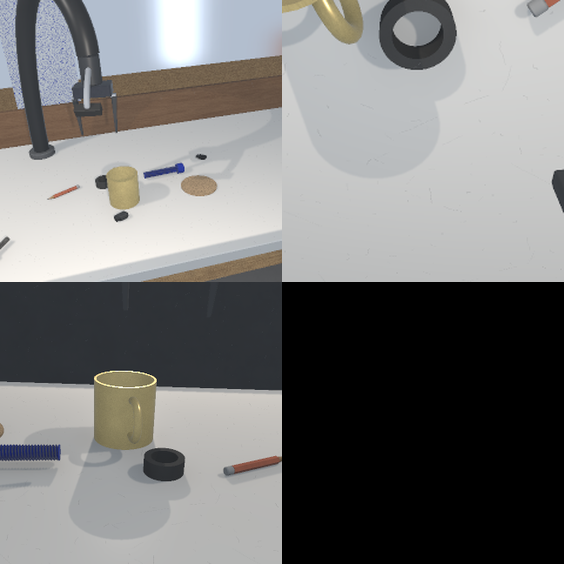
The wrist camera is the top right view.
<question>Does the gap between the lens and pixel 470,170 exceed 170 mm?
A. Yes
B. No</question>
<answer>A.</answer>
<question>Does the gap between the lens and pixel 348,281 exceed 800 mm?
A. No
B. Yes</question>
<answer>A.</answer>
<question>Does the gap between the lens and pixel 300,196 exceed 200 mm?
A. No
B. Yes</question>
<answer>B.</answer>
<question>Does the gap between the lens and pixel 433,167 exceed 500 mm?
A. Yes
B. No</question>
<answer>B.</answer>
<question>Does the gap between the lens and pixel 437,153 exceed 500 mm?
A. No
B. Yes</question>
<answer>A.</answer>
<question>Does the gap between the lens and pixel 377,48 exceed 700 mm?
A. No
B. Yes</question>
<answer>A.</answer>
